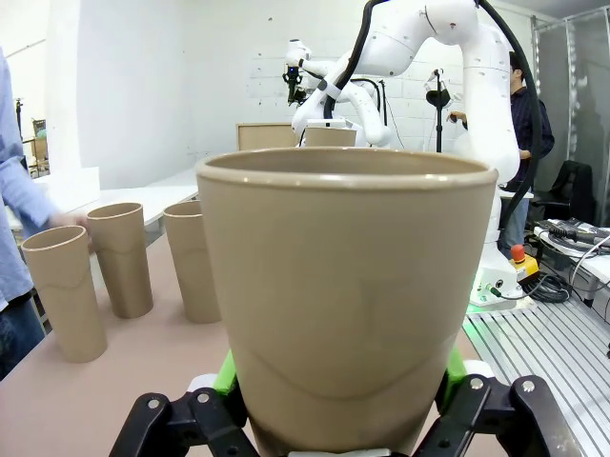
1. How far from the camera would you say the surface at (x=558, y=339) is?
~23.0 in
2. Please estimate how far the surface at (x=110, y=119) lies from the surface at (x=489, y=42).
~81.2 in
3. I want to know how far the surface at (x=485, y=212) is from the surface at (x=110, y=69).
~91.9 in
4. Tell me how far into the scene the surface at (x=255, y=320) sits, measured from the camera.
~2.9 in
5. Okay, the surface at (x=110, y=69) versus the surface at (x=485, y=212): which one's closer to the camera?
the surface at (x=485, y=212)
6. Depth-wise, the surface at (x=489, y=42) or the surface at (x=140, y=50): which comes first?
the surface at (x=489, y=42)
